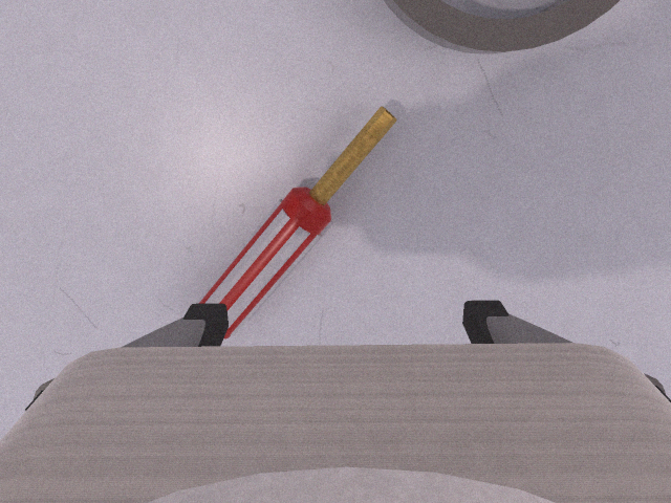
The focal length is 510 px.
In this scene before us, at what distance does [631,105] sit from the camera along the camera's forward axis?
0.18 m

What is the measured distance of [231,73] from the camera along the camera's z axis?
19.0 centimetres

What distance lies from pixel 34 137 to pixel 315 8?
0.12m

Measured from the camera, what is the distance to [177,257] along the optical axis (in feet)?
0.71

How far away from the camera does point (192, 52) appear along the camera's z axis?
18.9cm

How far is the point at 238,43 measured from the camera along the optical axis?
18.7 centimetres

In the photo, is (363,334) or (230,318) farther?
(363,334)

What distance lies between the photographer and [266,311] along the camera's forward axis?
0.732ft

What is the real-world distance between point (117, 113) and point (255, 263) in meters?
0.08

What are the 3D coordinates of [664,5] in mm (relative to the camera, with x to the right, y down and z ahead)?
(113, -84, 173)

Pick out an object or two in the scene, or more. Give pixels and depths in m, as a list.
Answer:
- screwdriver (287,233): 0.189 m

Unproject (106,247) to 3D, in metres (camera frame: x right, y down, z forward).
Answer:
(-0.099, -0.002, 0.218)

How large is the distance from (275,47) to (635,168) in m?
0.14

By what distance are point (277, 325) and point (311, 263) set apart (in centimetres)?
3.4

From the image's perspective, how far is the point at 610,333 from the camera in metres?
0.21

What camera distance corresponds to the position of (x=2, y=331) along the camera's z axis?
236mm

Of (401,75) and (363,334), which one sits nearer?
(401,75)

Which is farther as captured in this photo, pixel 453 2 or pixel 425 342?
pixel 425 342
